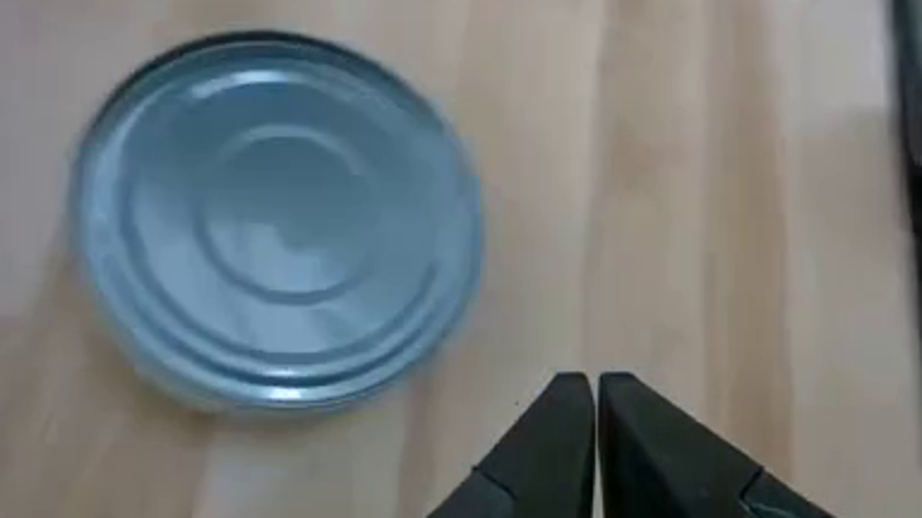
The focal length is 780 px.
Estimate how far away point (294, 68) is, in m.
0.17
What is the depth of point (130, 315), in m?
0.15
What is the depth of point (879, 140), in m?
0.31
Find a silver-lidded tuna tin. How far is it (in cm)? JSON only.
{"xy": [274, 200], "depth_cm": 16.7}
